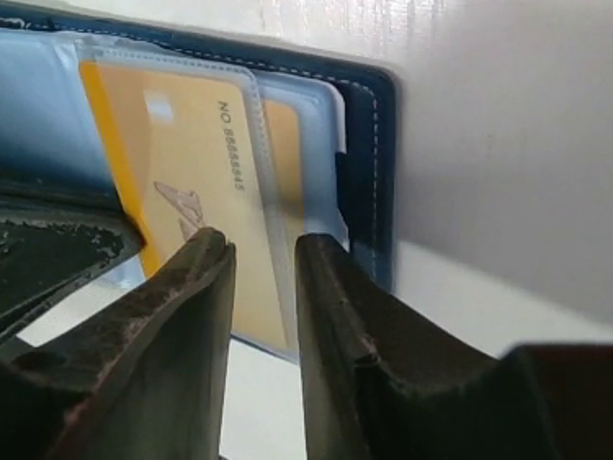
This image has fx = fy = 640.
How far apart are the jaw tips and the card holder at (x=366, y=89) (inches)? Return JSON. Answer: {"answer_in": 1.7}
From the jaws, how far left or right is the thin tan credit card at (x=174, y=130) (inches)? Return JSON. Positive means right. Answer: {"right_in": -0.9}
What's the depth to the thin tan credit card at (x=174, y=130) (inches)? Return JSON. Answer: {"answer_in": 6.5}
